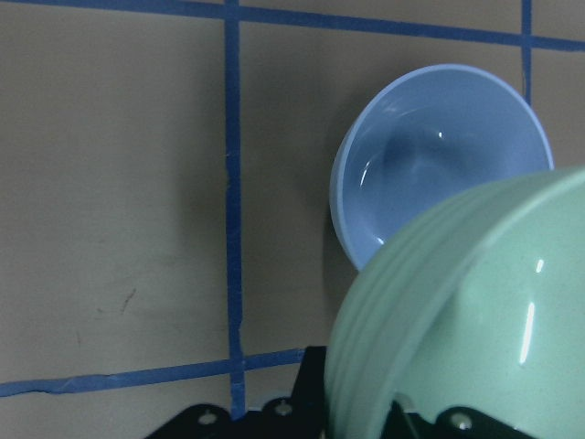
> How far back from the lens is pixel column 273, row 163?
0.296 m
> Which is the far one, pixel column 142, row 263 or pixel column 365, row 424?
Pixel column 142, row 263
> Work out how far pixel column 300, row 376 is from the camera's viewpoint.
0.136 m
